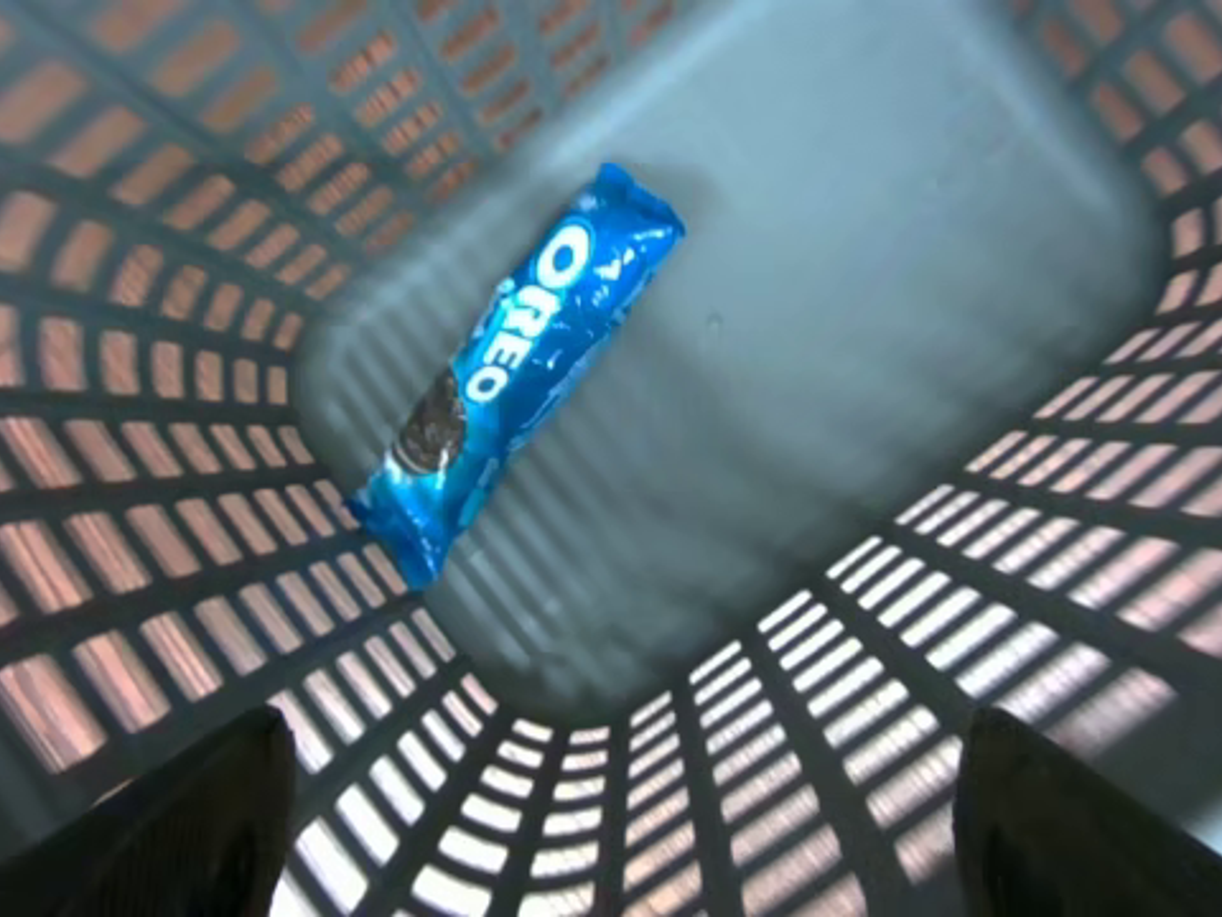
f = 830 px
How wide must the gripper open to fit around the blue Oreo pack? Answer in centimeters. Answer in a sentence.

The span of the blue Oreo pack from edge to edge is 4.6 cm.

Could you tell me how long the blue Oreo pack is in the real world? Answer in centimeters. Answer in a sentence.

In the real world, the longest dimension of the blue Oreo pack is about 18.7 cm.

